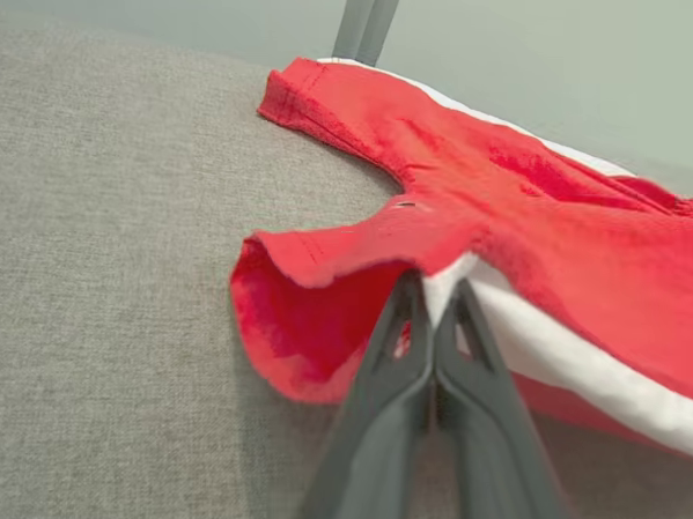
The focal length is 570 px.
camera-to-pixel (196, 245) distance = 21.7 centimeters.
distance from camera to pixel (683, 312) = 21.3 centimeters.
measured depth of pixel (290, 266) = 18.4 centimeters.
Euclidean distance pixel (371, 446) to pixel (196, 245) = 16.4 centimeters.
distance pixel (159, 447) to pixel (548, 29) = 73.3 centimeters.
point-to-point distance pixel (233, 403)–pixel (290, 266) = 4.5 centimeters.
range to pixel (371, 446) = 6.6 centimeters.
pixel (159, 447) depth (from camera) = 16.0 centimeters.
